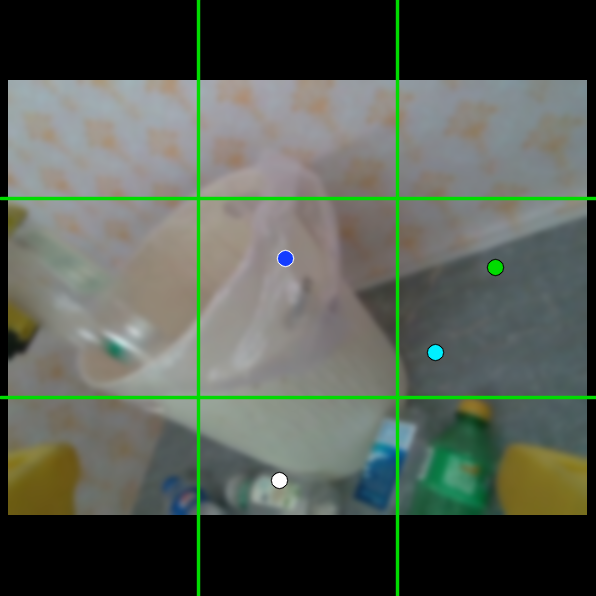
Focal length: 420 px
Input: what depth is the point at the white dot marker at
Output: 47.8 cm.
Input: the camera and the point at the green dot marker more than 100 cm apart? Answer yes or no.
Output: No.
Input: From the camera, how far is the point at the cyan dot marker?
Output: 52.6 cm.
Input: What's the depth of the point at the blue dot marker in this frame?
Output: 31.2 cm.
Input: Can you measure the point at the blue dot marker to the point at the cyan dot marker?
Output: 29.8 cm.
